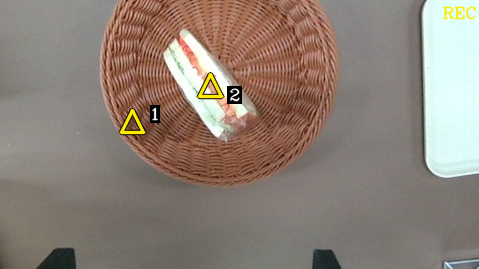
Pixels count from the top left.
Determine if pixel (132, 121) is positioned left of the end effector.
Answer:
Yes
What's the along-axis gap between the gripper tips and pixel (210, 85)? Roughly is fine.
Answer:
Approx. 0.31 metres
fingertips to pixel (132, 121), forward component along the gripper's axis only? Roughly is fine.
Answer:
Approx. 0.37 metres
